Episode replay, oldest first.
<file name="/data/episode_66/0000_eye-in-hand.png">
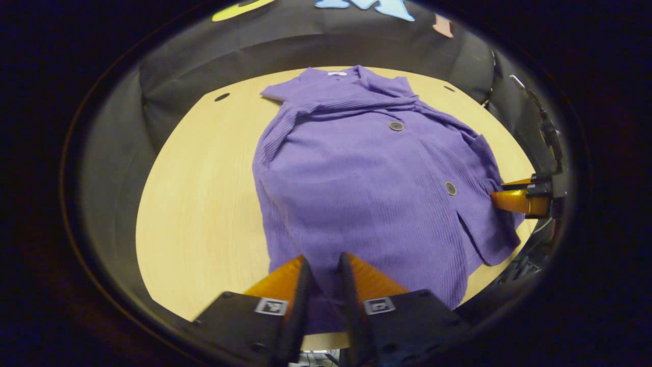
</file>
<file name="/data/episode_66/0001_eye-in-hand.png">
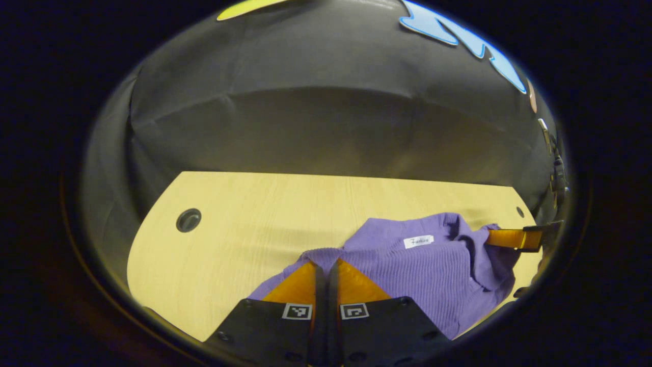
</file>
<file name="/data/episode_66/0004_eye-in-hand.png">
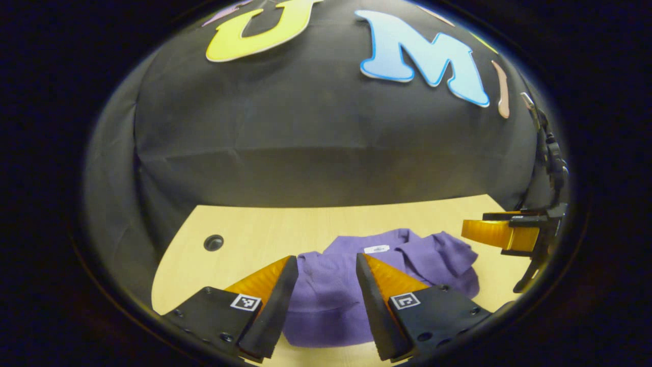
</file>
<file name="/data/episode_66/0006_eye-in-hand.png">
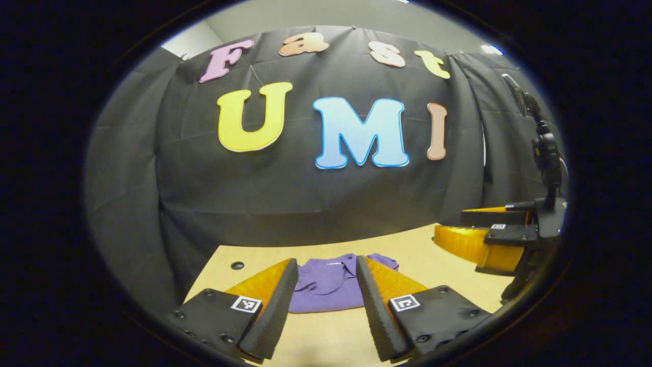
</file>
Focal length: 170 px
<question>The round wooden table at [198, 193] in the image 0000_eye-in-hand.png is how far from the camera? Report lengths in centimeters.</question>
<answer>20.4 centimetres</answer>
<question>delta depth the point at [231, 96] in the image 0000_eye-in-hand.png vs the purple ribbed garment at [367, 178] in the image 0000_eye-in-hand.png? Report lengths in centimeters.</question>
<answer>21.4 centimetres</answer>
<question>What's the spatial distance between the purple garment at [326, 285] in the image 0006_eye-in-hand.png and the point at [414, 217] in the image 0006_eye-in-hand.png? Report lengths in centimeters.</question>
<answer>60.7 centimetres</answer>
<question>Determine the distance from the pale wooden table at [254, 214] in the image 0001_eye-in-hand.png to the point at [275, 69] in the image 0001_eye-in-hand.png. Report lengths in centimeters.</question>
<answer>28.6 centimetres</answer>
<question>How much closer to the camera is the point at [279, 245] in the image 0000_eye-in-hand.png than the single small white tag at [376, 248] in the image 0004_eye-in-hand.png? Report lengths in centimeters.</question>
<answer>14.9 centimetres</answer>
